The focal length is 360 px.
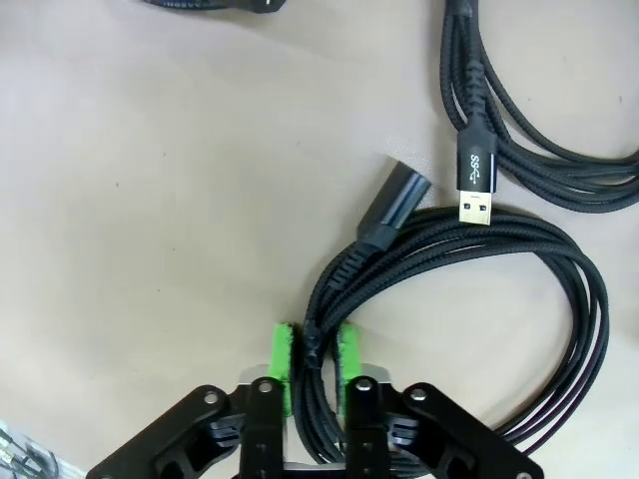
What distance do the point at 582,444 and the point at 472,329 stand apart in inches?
7.75

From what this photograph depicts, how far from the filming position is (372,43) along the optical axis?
115mm

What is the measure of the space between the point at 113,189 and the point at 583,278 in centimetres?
22.6

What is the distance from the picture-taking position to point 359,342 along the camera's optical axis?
0.527 ft

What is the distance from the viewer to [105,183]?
13.2 centimetres

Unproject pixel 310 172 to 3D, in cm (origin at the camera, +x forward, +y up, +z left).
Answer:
(13.3, 2.8, 0.4)

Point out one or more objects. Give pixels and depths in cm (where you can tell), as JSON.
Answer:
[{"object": "USB plug", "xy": [476, 175], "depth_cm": 11.4}, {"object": "coiled black braided cable", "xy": [544, 284]}]

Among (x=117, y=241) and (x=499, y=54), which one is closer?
(x=499, y=54)

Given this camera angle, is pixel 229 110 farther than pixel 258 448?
Yes

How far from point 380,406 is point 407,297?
65 millimetres

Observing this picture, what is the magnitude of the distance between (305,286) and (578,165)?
0.425 ft

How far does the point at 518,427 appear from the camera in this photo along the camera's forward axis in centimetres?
18.4

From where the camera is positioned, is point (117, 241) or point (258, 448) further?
point (117, 241)

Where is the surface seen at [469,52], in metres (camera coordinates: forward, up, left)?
(0.101, 0.065, -0.050)

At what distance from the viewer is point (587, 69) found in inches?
4.49

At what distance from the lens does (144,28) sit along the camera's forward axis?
110mm

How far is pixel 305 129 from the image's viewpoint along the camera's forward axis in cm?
12.7

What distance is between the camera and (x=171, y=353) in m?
0.16
